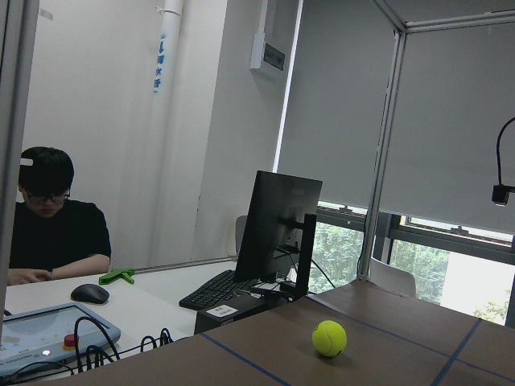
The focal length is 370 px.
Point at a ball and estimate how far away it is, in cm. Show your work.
Pixel: (330, 337)
Endpoints: (329, 320), (329, 356)
Apparent span = 356 - 320 = 36 px
True span ≈ 6.7 cm
Depth = focal length · true span / apparent span = 370 · 6.7 / 36 = 68.9 cm
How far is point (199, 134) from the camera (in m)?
2.411
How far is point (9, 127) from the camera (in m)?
0.424
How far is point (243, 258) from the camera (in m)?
1.020
